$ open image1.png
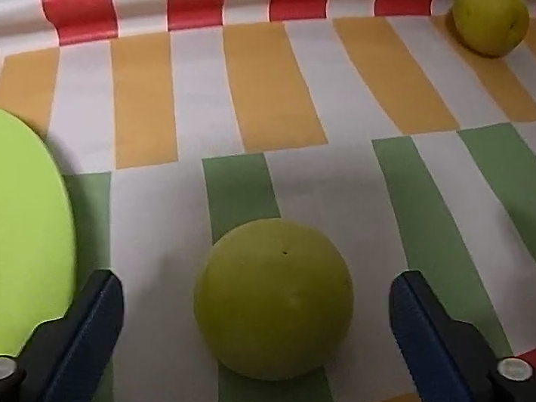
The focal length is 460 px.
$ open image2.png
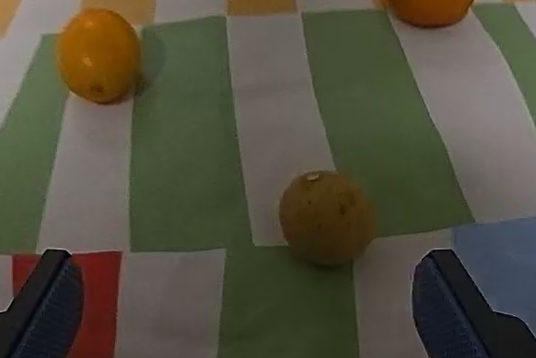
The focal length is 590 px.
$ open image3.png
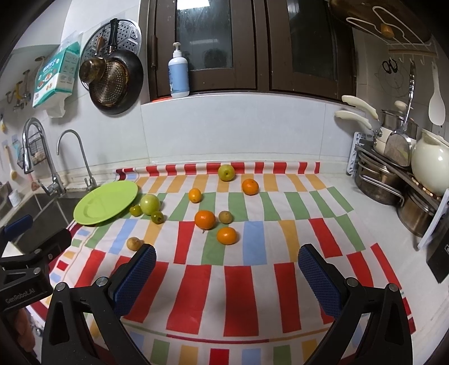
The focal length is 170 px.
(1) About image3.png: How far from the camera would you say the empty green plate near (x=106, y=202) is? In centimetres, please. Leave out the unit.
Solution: 42.2
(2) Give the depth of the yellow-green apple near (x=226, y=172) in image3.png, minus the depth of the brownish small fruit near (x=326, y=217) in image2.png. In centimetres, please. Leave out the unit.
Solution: 33.0
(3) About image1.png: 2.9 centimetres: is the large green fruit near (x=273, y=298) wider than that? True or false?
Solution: True.
